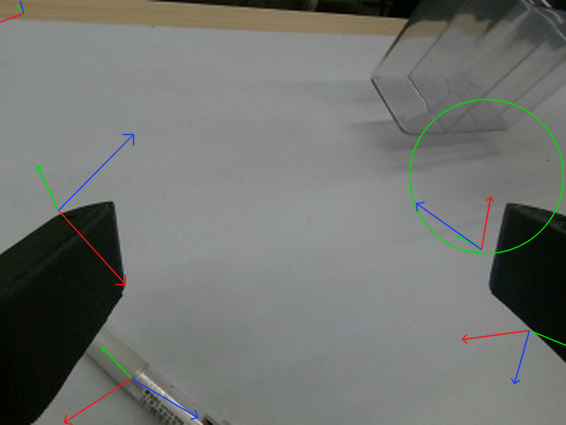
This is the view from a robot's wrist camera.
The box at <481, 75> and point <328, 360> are 22 cm apart.
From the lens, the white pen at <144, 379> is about 15 cm away.
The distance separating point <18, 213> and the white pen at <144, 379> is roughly 11 cm.
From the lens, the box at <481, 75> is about 26 cm away.
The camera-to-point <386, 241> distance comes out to 24 cm.
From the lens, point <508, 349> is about 21 cm away.
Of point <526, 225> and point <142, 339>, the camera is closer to point <526, 225>.
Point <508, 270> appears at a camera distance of 9 cm.
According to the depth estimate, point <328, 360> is 18 cm from the camera.
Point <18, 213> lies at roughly 19 cm from the camera.
